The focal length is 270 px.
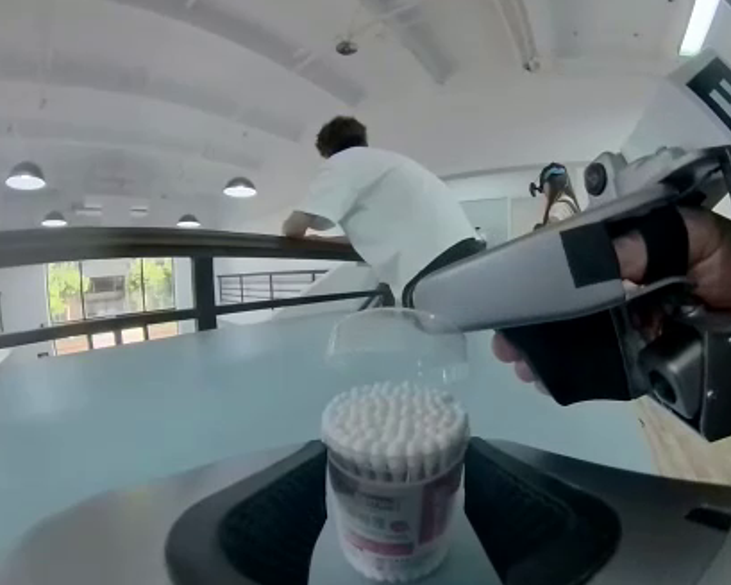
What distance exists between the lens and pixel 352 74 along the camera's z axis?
3328 mm

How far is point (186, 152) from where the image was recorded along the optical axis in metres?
4.511

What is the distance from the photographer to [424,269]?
0.861 metres

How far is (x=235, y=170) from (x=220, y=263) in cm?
253.9

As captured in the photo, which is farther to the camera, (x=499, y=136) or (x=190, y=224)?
(x=190, y=224)

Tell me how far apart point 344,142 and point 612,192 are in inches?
47.20

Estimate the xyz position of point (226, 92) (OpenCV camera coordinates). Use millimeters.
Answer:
(-2171, -3046, 3419)

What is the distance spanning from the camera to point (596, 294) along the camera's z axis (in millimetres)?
66

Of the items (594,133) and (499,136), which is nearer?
(594,133)

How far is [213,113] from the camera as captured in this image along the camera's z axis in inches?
147.90

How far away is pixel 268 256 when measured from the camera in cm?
94.3

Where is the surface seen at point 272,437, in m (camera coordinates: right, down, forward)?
(-0.085, 0.127, 0.217)

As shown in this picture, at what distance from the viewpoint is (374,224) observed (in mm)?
942

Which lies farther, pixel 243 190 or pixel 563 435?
pixel 243 190

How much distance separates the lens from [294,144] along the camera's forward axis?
4935 millimetres

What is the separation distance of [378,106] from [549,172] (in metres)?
3.331

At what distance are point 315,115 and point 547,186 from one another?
13.644 ft

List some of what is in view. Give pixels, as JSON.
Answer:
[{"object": "cotton swab container", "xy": [394, 483]}, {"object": "clear lid", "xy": [388, 344]}]
